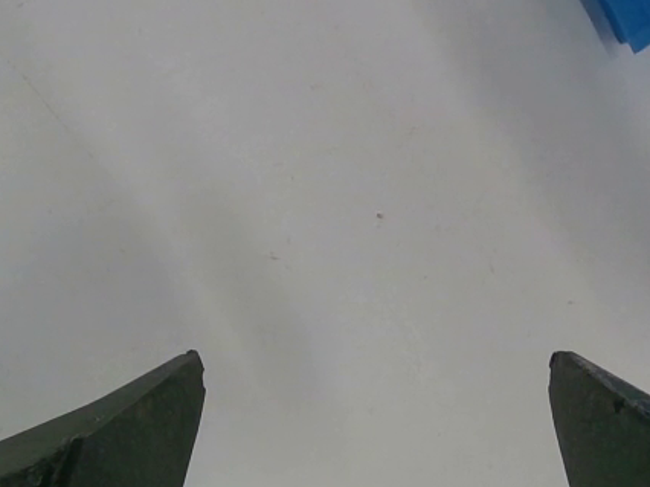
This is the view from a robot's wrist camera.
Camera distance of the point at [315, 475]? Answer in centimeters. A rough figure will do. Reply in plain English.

The point at [315, 475] has a depth from the camera of 33 centimeters.

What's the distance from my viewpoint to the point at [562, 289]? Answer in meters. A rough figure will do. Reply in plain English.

The estimated depth of the point at [562, 289] from the camera is 0.39 meters.

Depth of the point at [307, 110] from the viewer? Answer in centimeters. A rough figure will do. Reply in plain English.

The point at [307, 110] is at a depth of 37 centimeters.

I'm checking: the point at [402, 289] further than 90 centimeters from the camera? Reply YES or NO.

NO

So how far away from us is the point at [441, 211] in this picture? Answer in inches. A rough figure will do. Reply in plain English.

The z-distance from the camera to the point at [441, 211] is 15 inches.

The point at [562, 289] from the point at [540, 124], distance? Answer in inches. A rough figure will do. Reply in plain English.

Measured in 3D, the distance from the point at [562, 289] to the point at [540, 124] is 5 inches.

